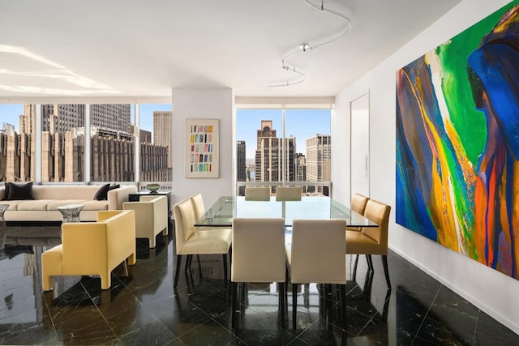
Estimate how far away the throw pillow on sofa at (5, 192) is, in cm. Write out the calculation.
Edge pixels: (6, 182), (4, 200)
Actual size ≈ 36.4 cm
Size in the image = √((6 - 4)² + (200 - 182)²) = 18 px
Focal length ≈ 280 px
Distance from the camera = focal length × actual size / size in the image = 280 × 36.4 / 18 = 566.2 cm
